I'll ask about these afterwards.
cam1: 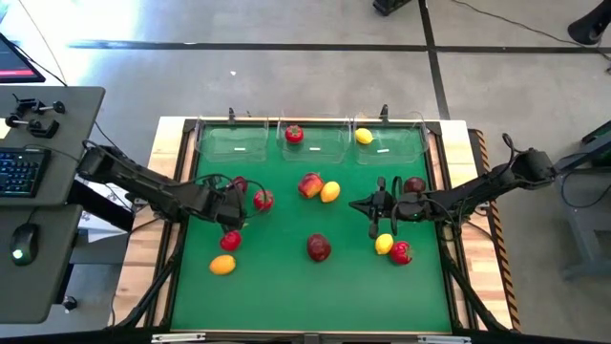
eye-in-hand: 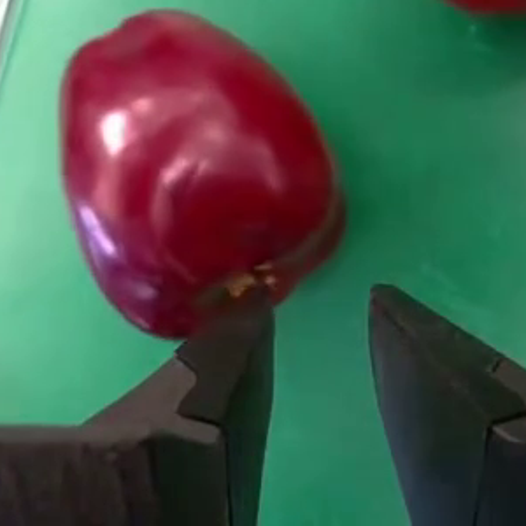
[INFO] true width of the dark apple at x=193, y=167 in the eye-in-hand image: 6.0 cm.
